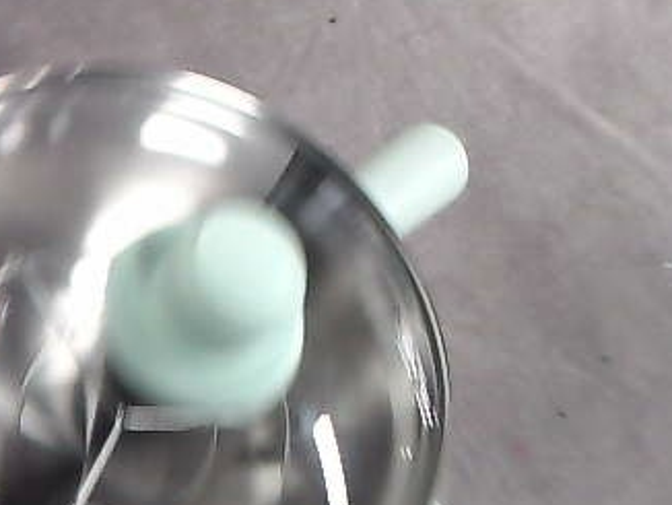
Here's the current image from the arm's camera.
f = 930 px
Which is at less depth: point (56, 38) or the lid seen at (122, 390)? lid seen at (122, 390)
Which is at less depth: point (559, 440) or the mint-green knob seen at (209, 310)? mint-green knob seen at (209, 310)
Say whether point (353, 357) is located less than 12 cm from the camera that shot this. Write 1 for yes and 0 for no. 0
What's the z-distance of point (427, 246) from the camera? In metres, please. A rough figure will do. 0.49
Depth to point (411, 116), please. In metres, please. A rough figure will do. 0.53
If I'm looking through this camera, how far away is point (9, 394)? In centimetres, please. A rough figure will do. 20
